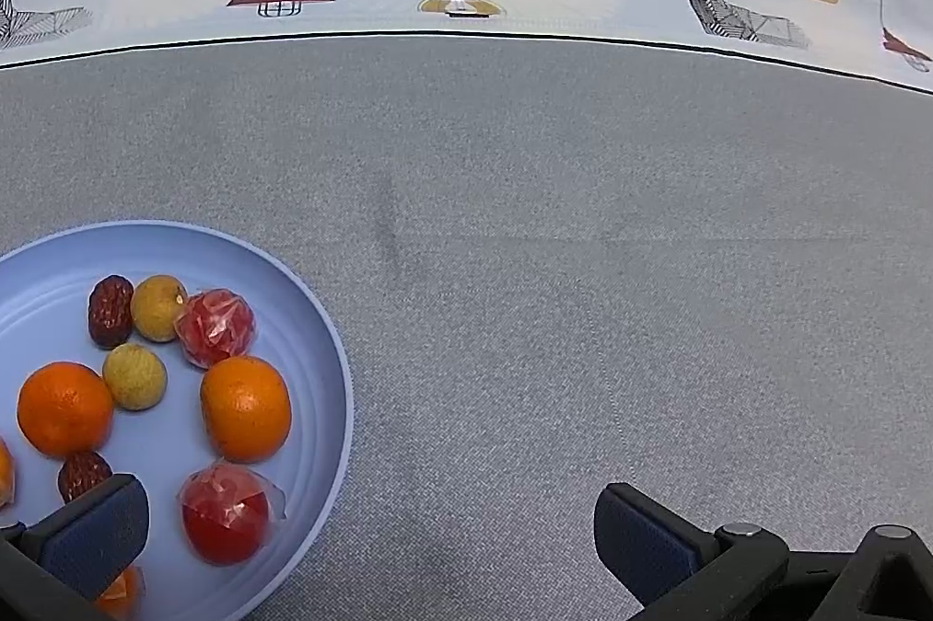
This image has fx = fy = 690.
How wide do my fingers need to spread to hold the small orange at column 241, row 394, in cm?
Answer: 3.2 centimetres
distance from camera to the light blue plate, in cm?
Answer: 28.7 centimetres
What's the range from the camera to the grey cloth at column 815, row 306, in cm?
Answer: 31.0 centimetres
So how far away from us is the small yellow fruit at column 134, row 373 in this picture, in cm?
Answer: 25.1 centimetres
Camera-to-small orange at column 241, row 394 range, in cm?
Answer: 23.7 centimetres
